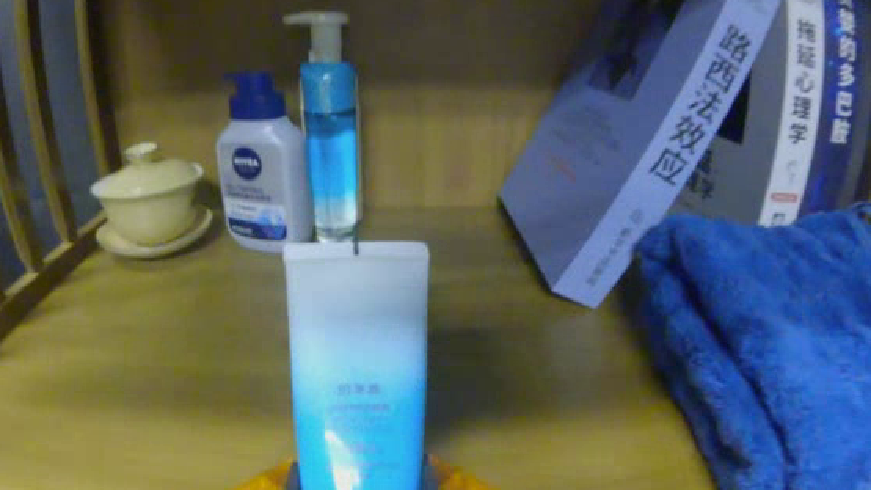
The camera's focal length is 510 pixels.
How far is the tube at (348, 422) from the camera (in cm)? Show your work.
Physical size ~ 3.2 cm
Edges: (296, 424), (424, 420)
Size in pixels = sqrt((424 - 296)**2 + (424 - 420)**2) = 128 px
Distance from the camera = focal length * physical size / size in pixels = 510 * 3.2 / 128 = 12.8 cm
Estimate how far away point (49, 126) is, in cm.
29.6
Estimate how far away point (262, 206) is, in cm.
32.3
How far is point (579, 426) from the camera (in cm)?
18.9
